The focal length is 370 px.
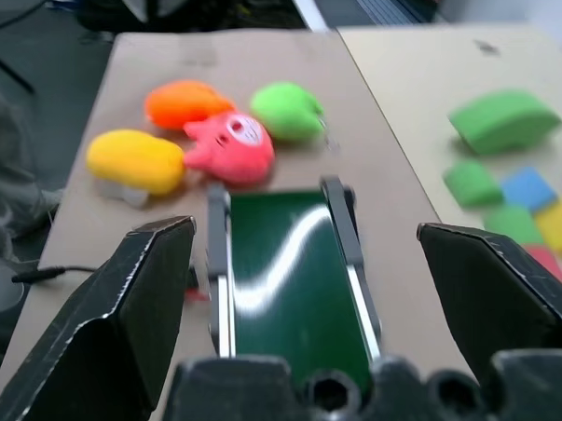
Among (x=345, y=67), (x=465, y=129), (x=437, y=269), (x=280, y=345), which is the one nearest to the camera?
(x=437, y=269)

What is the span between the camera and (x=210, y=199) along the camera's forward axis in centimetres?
29.4

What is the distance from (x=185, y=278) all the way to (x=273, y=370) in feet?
0.172

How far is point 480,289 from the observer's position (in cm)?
7.6

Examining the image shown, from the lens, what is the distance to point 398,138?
1.533 ft

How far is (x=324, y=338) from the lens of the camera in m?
0.226

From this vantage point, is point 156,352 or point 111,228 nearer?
point 156,352

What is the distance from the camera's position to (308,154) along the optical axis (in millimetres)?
439

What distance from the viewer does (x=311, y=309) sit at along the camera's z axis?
0.238 metres

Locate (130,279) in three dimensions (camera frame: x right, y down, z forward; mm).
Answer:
(-26, 12, 64)

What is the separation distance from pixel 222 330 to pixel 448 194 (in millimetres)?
294

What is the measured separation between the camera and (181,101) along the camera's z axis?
0.431 meters

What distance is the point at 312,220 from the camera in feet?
0.946

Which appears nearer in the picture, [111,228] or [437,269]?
[437,269]

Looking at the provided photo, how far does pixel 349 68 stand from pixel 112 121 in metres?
0.361

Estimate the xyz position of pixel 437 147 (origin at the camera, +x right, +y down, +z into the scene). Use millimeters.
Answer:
(194, -78, 458)

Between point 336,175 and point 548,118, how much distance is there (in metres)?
0.256

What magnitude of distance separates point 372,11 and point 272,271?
3.201 feet

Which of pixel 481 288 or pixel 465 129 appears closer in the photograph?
pixel 481 288

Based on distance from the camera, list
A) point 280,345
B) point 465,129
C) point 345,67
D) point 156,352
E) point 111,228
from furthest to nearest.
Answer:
point 345,67, point 465,129, point 111,228, point 280,345, point 156,352

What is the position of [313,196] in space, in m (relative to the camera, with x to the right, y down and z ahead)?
(0.027, -0.011, 0.304)

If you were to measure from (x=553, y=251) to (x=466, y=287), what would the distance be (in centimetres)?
33.4

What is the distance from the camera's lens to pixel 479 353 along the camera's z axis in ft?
0.254
